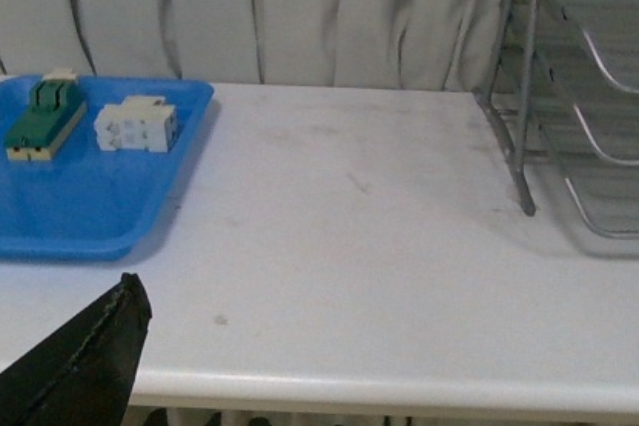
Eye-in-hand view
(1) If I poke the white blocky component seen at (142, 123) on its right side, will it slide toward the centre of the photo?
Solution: no
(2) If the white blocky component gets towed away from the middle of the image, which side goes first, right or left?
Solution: left
